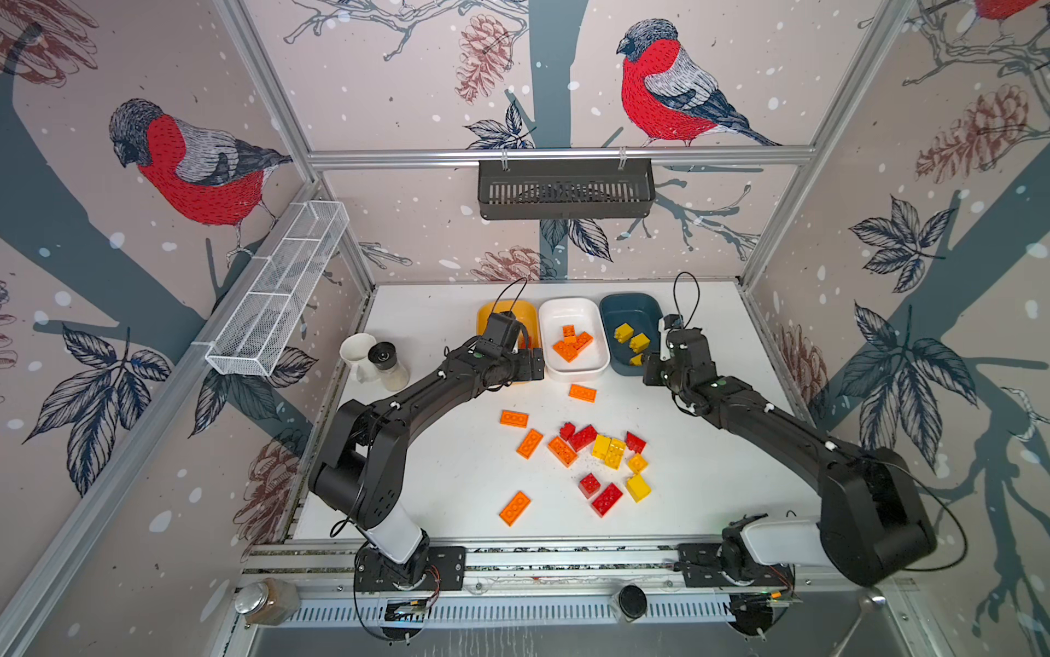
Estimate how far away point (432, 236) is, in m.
1.155
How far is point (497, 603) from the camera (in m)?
0.716
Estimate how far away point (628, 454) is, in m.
0.887
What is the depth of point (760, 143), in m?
0.950
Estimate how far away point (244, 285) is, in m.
0.728
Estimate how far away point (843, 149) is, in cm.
88.5
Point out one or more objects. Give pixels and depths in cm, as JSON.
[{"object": "orange lego brick held", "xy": [572, 343], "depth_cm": 105.4}, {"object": "yellow lego brick in teal", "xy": [625, 331], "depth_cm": 107.5}, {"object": "yellow lego brick large", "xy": [610, 451], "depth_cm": 88.0}, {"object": "orange lego brick", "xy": [558, 447], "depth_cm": 89.8}, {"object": "white cup", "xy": [355, 350], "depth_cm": 95.8}, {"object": "small yellow lego brick", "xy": [638, 464], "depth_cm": 86.8}]
